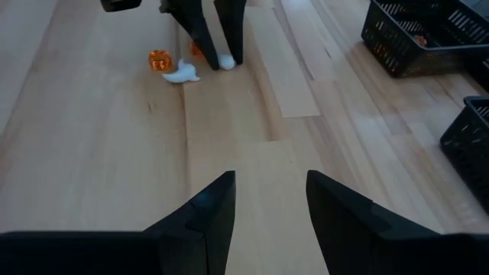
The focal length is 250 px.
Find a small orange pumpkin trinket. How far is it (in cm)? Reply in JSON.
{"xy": [160, 57], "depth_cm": 25.6}
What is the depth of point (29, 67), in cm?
23.1
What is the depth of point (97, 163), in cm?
18.9
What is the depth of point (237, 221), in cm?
18.0
